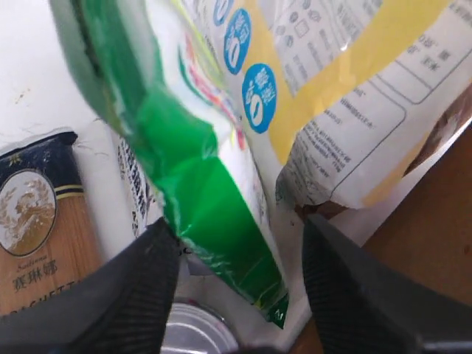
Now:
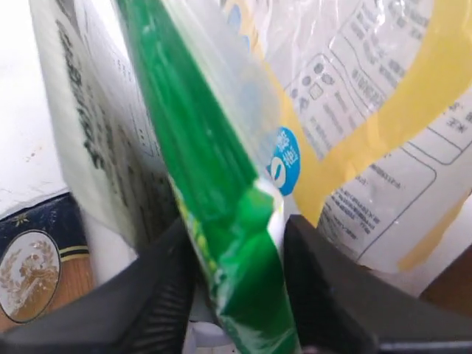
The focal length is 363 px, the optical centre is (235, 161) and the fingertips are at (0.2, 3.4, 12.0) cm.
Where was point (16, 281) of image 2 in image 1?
[12, 217]
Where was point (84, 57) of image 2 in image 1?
out of view
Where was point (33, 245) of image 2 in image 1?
[28, 184]
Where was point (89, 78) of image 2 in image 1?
out of view
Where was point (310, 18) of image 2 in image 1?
out of view
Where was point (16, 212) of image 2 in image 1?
[9, 152]
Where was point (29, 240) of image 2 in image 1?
[24, 179]
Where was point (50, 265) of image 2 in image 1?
[46, 203]
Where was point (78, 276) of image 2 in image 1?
[74, 212]
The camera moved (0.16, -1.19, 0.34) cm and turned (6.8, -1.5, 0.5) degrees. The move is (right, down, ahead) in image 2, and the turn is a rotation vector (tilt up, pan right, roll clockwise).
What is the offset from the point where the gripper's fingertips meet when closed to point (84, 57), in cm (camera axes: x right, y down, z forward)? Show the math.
In image 1: out of view, so can't triangulate
Estimated depth ≈ 12.9 cm
Right of the camera = (x - centre x) × depth / focal length = (84 - 235) × 12.9 / 363 = -5.4 cm
Down from the camera = (y - centre y) × depth / focal length = (57 - 161) × 12.9 / 363 = -3.7 cm
Offset = (right, down, depth) - fingertips = (-5.4, -3.7, 12.9) - (0.2, 3.4, 12.0) = (-5.6, -7.1, 0.9) cm
Between the fingers? no
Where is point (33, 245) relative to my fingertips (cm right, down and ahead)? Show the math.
In image 1: (28, 184)
Lens distortion: small
Corrected for the turn = (28, 184) rotated by (-6.8, 1.5, -0.5) degrees = (38, 229)
Parallax in y = 229 - 245 = -16 px
Pixels from centre = 229 - 161 = 68 px
Depth = (focal length × move down - pixels from centre × move ahead) / parallax = (363 × (-1.19) - 68 × 0.34) / (-16) = (-431.97 - 23.12) / (-16) = -455.09 / (-16) = 28.4 cm
Right of the camera ≈ -15.6 cm
Down from the camera ≈ 6.5 cm
Offset = (right, down, depth) - fingertips = (-15.6, 6.5, 28.4) - (0.2, 3.4, 12.0) = (-15.8, 3.1, 16.4) cm
Between the fingers? no
